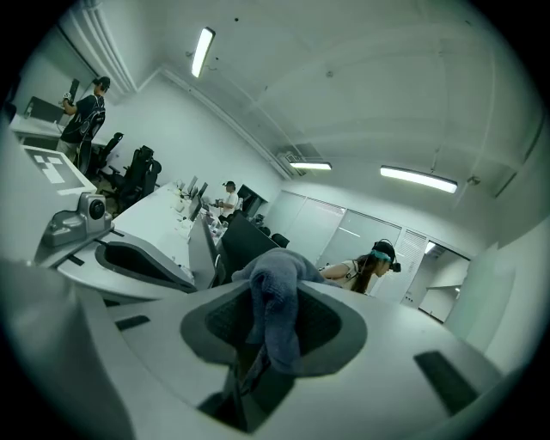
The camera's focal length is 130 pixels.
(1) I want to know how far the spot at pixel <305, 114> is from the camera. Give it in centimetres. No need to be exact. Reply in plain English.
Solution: The spot at pixel <305, 114> appears at a camera distance of 232 cm.
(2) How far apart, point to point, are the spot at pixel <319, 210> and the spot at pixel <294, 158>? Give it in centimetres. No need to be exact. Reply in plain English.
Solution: Measured point to point, the spot at pixel <319, 210> and the spot at pixel <294, 158> are 167 cm apart.
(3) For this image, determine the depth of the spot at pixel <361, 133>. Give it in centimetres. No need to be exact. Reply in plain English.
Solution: The spot at pixel <361, 133> sits 187 cm from the camera.
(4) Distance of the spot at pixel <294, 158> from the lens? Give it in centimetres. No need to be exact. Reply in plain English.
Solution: Looking through the camera, the spot at pixel <294, 158> is about 351 cm away.
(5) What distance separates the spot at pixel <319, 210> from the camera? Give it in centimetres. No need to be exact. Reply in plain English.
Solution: The spot at pixel <319, 210> has a depth from the camera of 309 cm.
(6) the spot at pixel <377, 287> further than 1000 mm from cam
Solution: Yes.
